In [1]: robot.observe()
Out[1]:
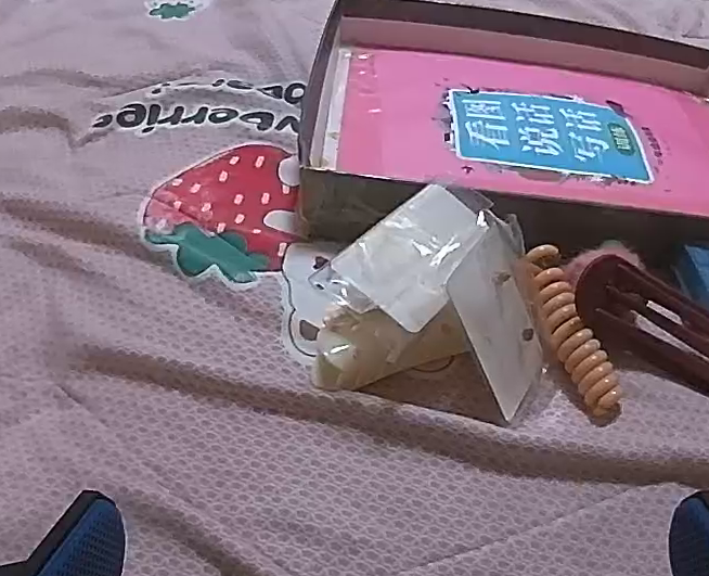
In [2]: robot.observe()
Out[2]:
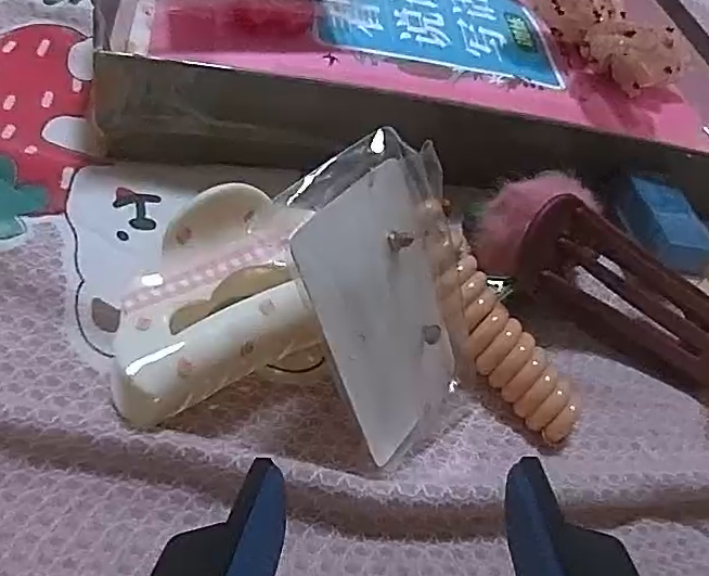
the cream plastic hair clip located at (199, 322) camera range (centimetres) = 14.4
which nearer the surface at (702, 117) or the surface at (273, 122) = surface at (273, 122)
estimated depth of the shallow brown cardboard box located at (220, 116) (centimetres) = 19.2
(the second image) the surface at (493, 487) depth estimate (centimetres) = 16.1
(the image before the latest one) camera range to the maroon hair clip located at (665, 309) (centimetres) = 26.6
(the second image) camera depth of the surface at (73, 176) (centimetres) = 18.7
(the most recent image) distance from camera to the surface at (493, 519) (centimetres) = 15.7
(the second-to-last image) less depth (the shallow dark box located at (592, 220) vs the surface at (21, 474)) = surface at (21, 474)
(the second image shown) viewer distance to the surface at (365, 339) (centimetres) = 14.6
